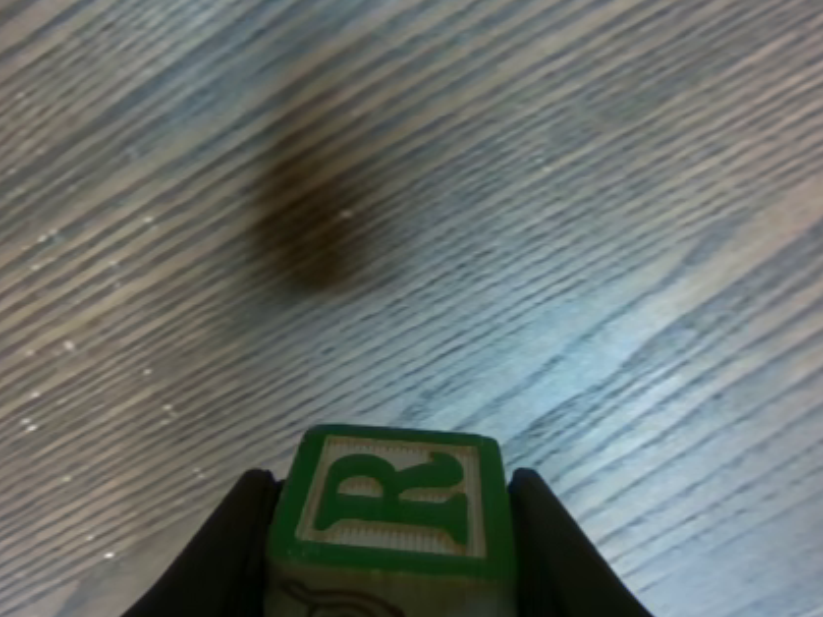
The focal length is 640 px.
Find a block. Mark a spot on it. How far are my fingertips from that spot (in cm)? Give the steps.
Where the fingertips would meet: pixel (366, 509), depth: about 9.5 cm
Block: pixel (391, 539), depth: about 7.7 cm
Forward = object depth - fingertip depth = 7.7 - 9.5 = -1.8 cm
Right of the fingertips: about 0.3 cm
Down from the fingertips: about -0.3 cm
Total distance = sqrt(forward^2 + right^2 + down^2) = sqrt((-1.8)^2 + 0.3^2 + (-0.3)^2) = 1.8 cm
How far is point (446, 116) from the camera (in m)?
0.130
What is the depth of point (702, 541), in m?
0.170
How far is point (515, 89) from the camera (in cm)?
12.8
